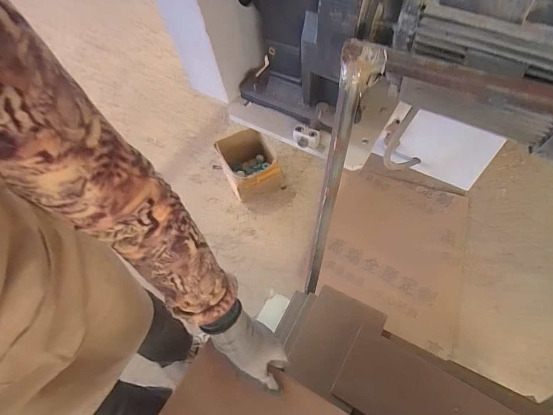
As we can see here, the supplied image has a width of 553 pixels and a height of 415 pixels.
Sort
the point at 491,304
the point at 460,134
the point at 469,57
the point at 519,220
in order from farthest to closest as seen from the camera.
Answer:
the point at 519,220 > the point at 491,304 > the point at 460,134 > the point at 469,57

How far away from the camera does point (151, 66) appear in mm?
1979

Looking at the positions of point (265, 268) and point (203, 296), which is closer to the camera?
point (203, 296)

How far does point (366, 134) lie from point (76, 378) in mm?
683

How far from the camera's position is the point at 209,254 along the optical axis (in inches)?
15.10

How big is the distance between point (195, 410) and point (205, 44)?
2.088ft

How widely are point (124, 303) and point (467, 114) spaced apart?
67.1cm

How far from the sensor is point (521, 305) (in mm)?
1005

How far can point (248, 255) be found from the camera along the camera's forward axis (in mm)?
1236

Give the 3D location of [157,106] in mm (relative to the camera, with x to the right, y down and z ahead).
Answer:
(-609, -521, 1740)

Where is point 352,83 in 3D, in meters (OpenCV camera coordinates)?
(0.114, -0.182, 0.473)

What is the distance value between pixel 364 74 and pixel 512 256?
3.291 ft

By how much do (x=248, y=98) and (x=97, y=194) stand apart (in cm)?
54.8

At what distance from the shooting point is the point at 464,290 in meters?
1.05

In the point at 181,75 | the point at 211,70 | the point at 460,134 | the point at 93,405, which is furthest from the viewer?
the point at 181,75

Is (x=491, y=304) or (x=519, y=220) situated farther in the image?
(x=519, y=220)

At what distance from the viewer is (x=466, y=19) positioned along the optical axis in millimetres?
414

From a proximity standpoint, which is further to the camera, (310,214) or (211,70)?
(310,214)

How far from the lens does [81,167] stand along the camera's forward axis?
0.805 ft

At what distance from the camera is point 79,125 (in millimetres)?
235

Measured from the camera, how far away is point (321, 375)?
0.62 metres

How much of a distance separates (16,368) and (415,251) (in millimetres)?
1087

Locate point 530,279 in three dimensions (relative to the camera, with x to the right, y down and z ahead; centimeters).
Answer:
(85.8, 24.5, 104.2)
